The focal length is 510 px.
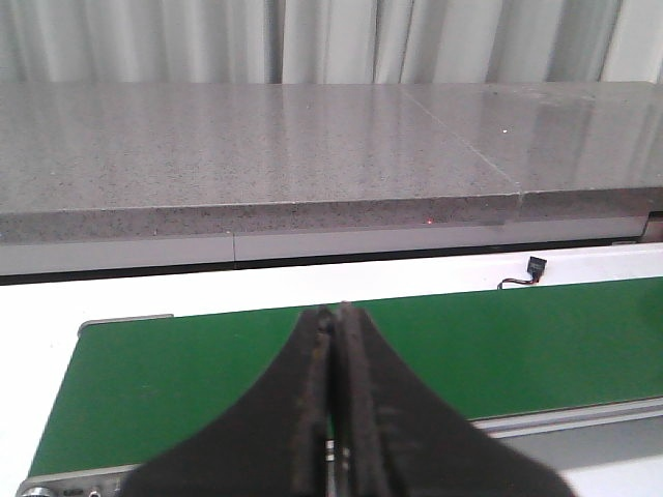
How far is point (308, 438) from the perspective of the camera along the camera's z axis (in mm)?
65

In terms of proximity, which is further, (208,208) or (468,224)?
(468,224)

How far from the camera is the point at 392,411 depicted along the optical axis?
72 millimetres

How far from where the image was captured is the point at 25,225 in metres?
0.573

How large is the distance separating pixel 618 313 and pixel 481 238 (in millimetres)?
242

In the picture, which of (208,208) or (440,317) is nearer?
(440,317)

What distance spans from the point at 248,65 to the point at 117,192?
2.089 feet

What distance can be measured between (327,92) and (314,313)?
3.507 feet

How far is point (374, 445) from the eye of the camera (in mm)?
68

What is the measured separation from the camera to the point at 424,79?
4.168 feet

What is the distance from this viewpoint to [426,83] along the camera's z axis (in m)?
1.249

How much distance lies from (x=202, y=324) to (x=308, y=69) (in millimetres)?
883

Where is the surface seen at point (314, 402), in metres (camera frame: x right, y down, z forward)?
(-0.003, 0.026, 0.076)

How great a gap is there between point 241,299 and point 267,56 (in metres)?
0.742

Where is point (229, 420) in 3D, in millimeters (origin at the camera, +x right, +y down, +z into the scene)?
(-14, 26, 69)

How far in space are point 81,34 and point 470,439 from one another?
1.241m

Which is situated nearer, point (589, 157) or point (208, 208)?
point (208, 208)

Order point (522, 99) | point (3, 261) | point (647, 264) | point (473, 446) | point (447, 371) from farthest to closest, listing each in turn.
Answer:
1. point (522, 99)
2. point (647, 264)
3. point (3, 261)
4. point (447, 371)
5. point (473, 446)

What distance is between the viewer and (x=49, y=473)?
1.046 ft

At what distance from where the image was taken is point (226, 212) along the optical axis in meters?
0.606

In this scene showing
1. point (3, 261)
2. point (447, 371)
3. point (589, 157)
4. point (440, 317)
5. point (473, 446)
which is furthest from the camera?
point (589, 157)

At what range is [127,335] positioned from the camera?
433 millimetres

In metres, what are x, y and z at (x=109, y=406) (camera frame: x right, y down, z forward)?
(-0.160, 0.130, 0.368)
